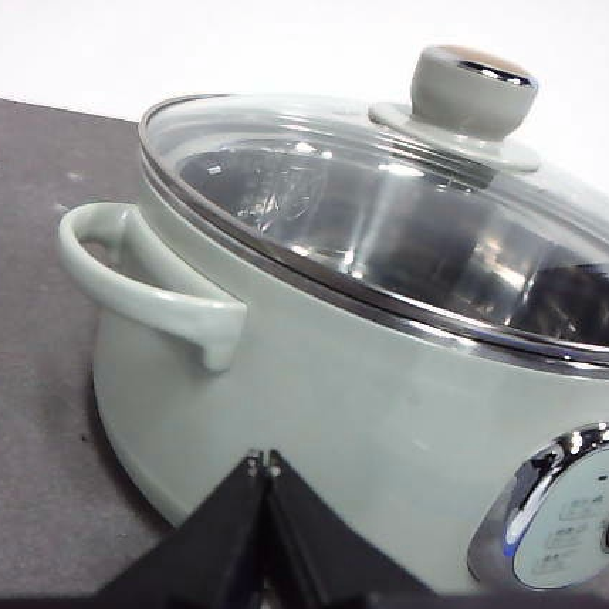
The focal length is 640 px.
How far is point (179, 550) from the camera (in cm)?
9.0
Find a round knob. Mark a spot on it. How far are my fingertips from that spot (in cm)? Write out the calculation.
Where the fingertips would meet: at (262, 471), depth ≈ 13.3 cm
Round knob: at (472, 92), depth ≈ 23.1 cm
Forward = object depth - fingertip depth = 23.1 - 13.3 = 9.8 cm
Right of the fingertips ≈ 7.4 cm
Down from the fingertips ≈ -11.6 cm
Distance = √(forward² + right² + down²) = √(9.8² + 7.4² + (-11.6)²) = 16.9 cm
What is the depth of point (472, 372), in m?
0.18
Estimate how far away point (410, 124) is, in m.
0.25
